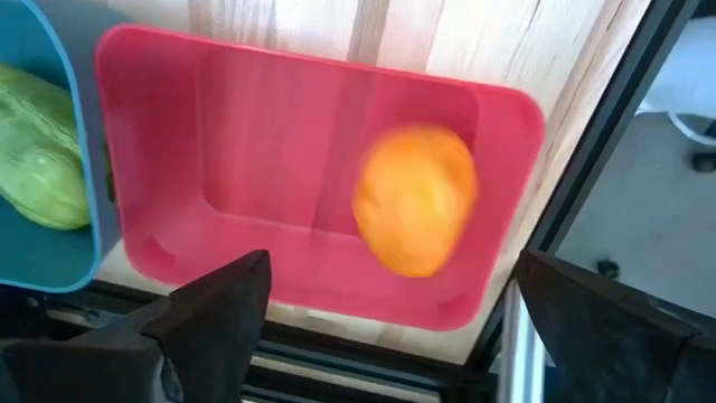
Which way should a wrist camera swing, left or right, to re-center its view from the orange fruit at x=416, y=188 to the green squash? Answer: left
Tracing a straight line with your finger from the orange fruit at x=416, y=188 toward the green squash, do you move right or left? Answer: left
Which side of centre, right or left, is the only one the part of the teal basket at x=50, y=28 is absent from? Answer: right
